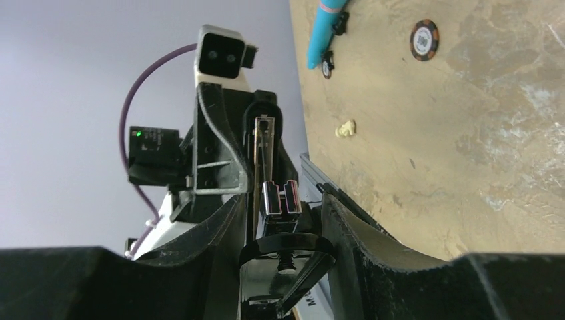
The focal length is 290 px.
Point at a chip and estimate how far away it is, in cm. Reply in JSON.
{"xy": [424, 36], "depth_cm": 29.0}
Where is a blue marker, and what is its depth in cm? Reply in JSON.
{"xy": [320, 28], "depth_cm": 46.0}
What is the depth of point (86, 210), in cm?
75.3
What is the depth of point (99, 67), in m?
0.66
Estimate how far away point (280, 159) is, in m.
0.23
